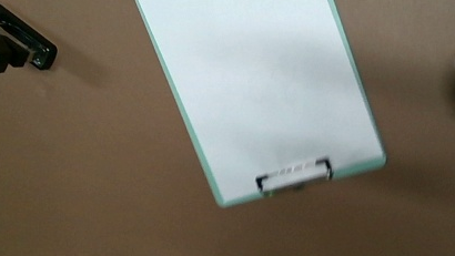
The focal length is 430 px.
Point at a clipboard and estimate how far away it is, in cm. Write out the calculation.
Position in the image: (240, 13)
Edge pixels: (171, 87), (342, 29)
Span in pixels = √((342 - 171)² + (87 - 29)²) = 181 px
Actual span ≈ 21.9 cm
Distance = focal length · actual span / span in pixels = 430 · 21.9 / 181 = 52.0 cm
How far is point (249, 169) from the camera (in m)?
0.535
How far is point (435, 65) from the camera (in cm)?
45.2
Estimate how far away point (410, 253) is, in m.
0.510
